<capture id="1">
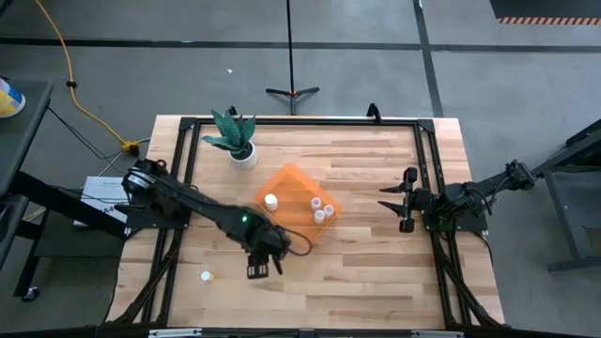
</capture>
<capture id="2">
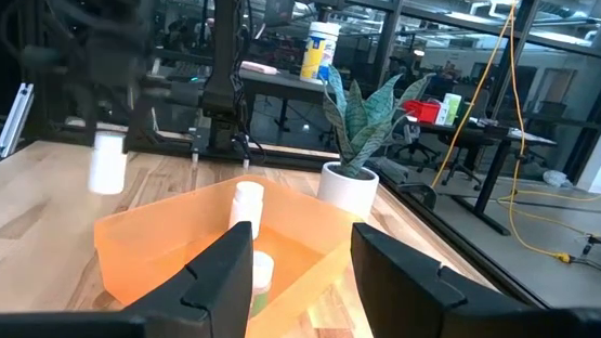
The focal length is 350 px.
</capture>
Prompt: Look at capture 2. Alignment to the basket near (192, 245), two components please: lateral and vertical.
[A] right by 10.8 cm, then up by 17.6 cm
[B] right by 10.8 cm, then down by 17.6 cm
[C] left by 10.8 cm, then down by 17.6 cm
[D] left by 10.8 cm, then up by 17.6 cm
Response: [C] left by 10.8 cm, then down by 17.6 cm

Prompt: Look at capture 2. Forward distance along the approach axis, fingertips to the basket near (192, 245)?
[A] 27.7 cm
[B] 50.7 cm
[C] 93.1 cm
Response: [A] 27.7 cm

